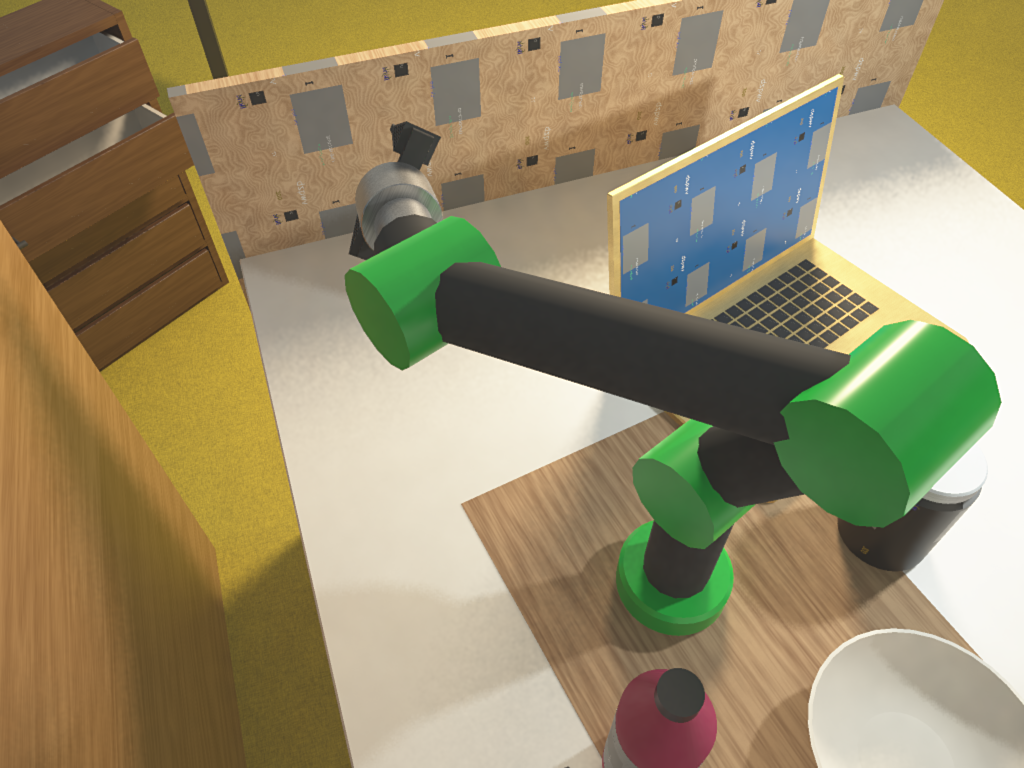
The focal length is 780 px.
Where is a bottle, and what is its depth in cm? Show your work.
Location: (661, 722)
Opposite edges: (614, 718), (716, 718)
Apparent span = 716 - 614 = 102 px
Physical span ≈ 6.8 cm
Distance from the camera = focal length × physical span / apparent span = 780 × 6.8 / 102 = 52.0 cm
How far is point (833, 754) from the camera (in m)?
0.627
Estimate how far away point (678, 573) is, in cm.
65.3
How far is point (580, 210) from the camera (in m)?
1.079
